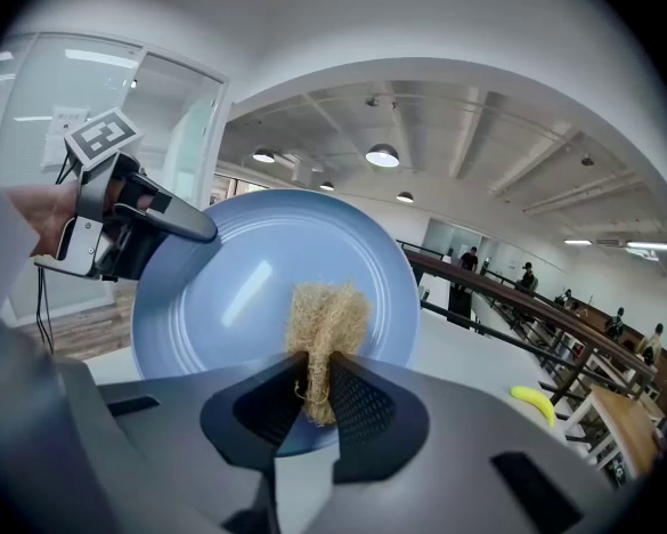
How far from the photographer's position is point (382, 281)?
185 mm

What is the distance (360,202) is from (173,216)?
23.292ft

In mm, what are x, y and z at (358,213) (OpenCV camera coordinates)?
(29, -61, 194)

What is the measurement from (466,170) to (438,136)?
1.846 m

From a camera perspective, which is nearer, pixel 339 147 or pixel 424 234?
pixel 339 147

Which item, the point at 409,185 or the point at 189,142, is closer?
the point at 189,142

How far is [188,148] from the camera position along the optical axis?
130.0 cm

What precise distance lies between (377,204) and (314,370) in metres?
7.049

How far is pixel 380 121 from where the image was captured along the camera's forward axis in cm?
333.0

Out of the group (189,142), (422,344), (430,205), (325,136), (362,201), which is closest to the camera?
(422,344)

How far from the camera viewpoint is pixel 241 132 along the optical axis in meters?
3.897

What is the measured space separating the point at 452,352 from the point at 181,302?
0.717m

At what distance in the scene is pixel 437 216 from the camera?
5635 millimetres

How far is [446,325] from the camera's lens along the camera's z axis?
2.201ft

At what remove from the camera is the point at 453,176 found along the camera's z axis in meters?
4.764

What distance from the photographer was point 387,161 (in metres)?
2.406

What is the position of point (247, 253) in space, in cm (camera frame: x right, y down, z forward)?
(-9.9, -1.6, 18.6)

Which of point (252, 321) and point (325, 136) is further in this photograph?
point (325, 136)

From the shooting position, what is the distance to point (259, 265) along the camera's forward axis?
0.187 metres

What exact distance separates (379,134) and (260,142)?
11.575 feet

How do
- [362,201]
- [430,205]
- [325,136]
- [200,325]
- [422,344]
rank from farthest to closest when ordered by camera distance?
[362,201], [430,205], [325,136], [422,344], [200,325]

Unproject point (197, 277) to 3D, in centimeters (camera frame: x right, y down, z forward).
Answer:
(-15.2, 1.2, 16.1)

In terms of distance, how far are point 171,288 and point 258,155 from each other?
4.625m
